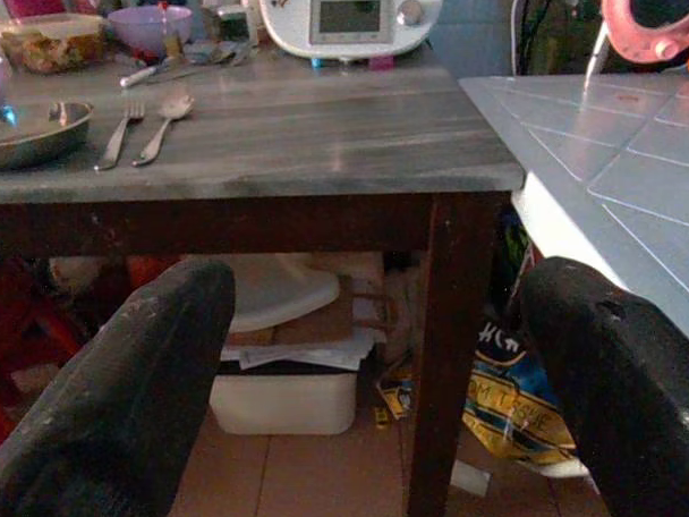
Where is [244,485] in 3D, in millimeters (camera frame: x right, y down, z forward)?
(-184, 419, 841)

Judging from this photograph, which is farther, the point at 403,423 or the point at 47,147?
the point at 403,423

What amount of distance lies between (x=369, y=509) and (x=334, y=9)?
810 mm

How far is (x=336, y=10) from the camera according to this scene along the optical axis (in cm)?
64.4

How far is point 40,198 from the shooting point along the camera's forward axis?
36.0 cm

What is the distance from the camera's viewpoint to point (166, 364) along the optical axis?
0.223 ft

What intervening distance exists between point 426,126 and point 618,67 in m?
0.355

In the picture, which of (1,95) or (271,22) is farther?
(271,22)

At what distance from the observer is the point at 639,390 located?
0.063 meters

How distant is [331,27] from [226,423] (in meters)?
0.741

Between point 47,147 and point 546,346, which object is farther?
point 47,147

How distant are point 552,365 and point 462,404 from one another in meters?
0.484

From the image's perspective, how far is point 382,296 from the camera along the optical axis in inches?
36.33

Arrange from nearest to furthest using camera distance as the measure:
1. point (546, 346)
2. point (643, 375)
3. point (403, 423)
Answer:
point (643, 375) → point (546, 346) → point (403, 423)

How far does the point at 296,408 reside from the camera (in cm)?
87.9

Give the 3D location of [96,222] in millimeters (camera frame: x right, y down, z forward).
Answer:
(-212, -30, 395)

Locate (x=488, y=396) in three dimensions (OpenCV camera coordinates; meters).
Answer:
(0.243, 0.232, 0.760)

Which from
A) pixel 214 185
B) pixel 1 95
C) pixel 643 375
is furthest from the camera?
pixel 1 95

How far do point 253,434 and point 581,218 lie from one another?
2.692 feet

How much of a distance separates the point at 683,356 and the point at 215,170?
350mm

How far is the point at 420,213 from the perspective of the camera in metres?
0.398

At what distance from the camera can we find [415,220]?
0.402 m

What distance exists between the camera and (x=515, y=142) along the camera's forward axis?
40.3 cm
